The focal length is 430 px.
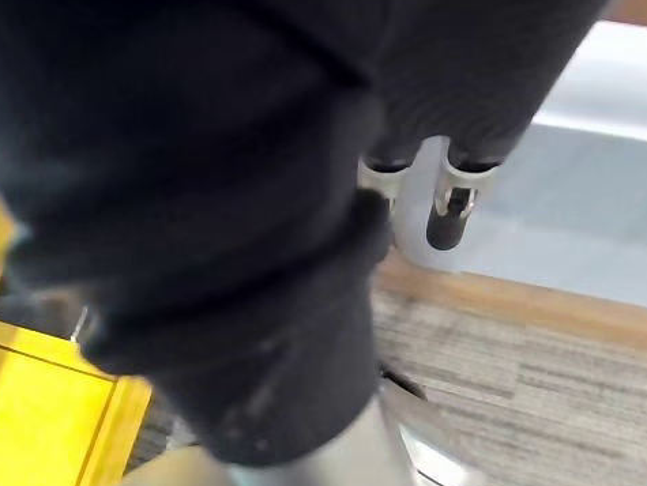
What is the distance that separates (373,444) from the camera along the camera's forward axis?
0.208ft

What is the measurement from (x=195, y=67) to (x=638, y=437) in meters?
0.747

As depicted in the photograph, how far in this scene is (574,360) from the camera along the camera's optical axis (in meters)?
0.612

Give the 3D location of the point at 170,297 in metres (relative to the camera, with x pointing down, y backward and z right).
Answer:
(0.008, -0.060, -0.022)

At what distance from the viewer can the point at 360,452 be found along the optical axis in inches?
2.41

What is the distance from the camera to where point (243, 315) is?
6.0 cm

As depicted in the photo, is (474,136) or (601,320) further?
(601,320)

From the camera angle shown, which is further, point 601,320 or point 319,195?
point 601,320

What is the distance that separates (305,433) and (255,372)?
1.2 cm

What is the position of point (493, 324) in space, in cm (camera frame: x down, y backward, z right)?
(12.1, -63.0, 25.0)

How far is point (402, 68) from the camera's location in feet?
0.282

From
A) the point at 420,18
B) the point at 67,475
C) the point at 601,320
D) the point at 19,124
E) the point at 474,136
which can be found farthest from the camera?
the point at 601,320

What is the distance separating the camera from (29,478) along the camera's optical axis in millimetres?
406

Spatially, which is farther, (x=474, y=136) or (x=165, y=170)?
(x=474, y=136)

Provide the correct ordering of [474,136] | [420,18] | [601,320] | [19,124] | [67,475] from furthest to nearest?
[601,320], [67,475], [474,136], [420,18], [19,124]

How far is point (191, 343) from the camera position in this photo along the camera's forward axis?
0.200 feet

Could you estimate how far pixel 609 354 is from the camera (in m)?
0.609

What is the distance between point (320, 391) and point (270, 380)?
0.034ft

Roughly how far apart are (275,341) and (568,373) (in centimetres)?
67.3

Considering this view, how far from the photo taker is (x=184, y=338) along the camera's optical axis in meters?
0.061

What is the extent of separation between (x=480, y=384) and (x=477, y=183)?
55.5 cm

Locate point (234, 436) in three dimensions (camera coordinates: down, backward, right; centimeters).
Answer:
(3.4, -7.2, -1.6)

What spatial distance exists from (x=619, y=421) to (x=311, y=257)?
708mm
